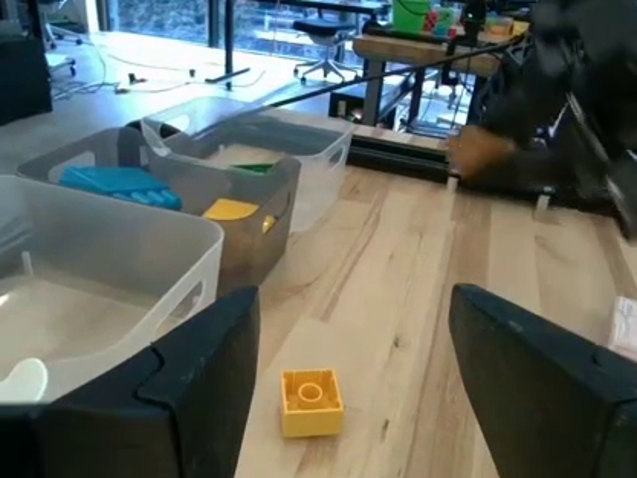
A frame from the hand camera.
Give the along-axis distance from the fingertip plane to the white bin seen at x=14, y=306. [cm] Roughly is fine. Spell it out.
Answer:
twenty-one centimetres
Sideways adjustment for the white bin seen at x=14, y=306 in cm? Roughly is fine. Spell it out.
Answer:
left by twenty-three centimetres
